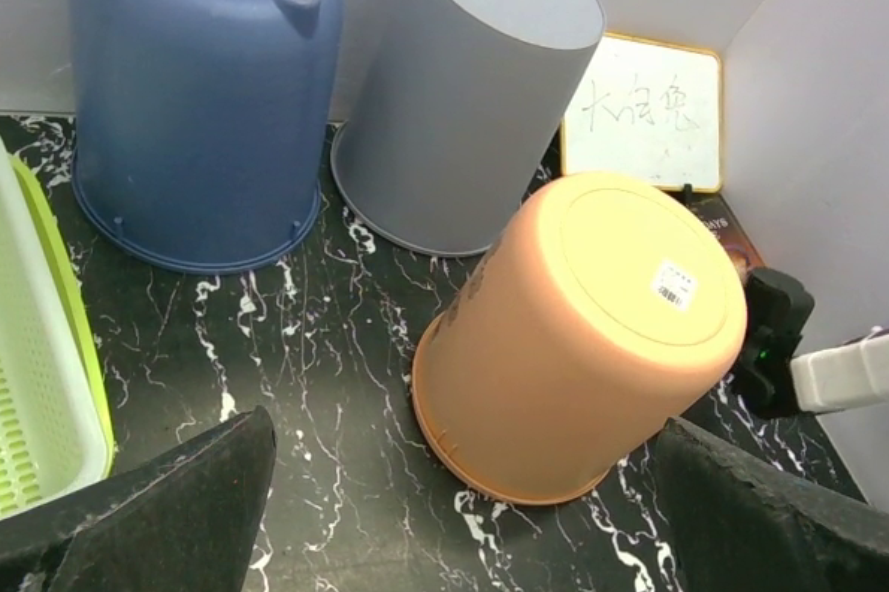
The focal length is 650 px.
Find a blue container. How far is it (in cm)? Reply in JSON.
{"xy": [203, 51], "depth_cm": 45.5}
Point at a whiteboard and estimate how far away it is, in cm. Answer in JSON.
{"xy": [643, 111], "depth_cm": 92.3}
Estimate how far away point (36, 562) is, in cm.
6.9
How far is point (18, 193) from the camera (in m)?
0.49
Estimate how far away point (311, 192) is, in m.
0.67
